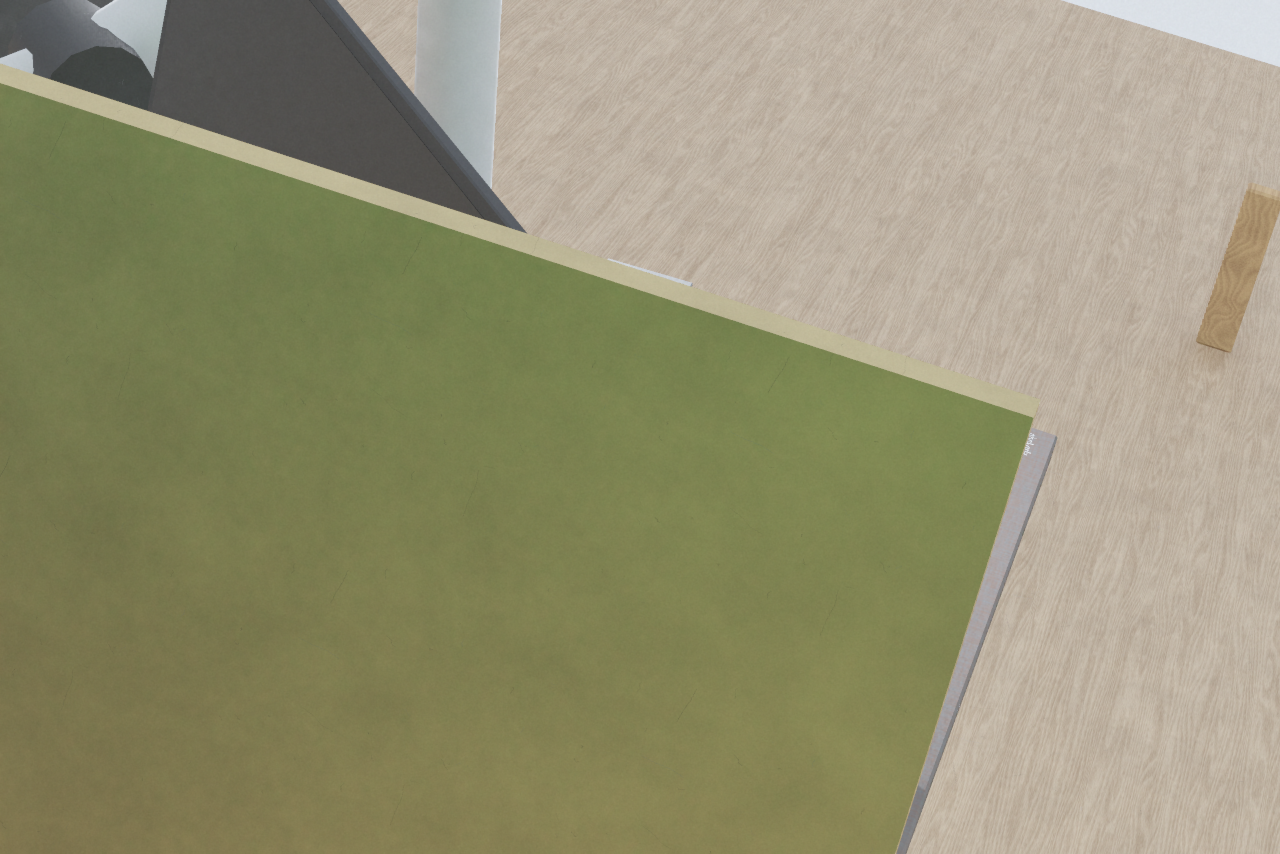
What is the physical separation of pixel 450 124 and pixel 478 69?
4.6 cm

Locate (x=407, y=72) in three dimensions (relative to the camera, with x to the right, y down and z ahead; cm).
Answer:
(-37.7, -57.5, 527.0)

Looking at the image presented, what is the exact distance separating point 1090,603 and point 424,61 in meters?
2.01

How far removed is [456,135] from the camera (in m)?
2.34

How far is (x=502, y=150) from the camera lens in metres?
5.06

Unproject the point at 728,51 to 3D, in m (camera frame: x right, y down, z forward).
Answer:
(0.156, -0.663, 5.736)

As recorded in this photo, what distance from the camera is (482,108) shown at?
7.673 feet

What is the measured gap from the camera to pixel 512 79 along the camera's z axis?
535.5 centimetres

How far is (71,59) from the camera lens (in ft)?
6.97

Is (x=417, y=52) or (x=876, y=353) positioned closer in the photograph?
(x=876, y=353)

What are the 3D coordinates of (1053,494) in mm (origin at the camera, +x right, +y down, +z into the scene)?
(560, 91, 4399)

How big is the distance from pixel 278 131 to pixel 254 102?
45 mm

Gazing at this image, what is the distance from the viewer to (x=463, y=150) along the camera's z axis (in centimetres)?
234.8

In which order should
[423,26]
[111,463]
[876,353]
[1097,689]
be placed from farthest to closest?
[1097,689]
[423,26]
[111,463]
[876,353]

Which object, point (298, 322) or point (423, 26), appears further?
point (423, 26)

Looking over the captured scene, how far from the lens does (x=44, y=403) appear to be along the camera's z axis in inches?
55.31

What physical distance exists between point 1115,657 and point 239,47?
2367mm

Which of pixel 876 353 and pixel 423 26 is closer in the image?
pixel 876 353

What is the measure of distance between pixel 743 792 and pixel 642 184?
371.9 centimetres

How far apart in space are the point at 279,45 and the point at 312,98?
6.3 cm

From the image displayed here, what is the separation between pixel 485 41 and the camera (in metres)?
2.31

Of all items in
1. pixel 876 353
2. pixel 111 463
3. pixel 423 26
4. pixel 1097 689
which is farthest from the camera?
pixel 1097 689

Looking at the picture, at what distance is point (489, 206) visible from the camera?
1.53 m
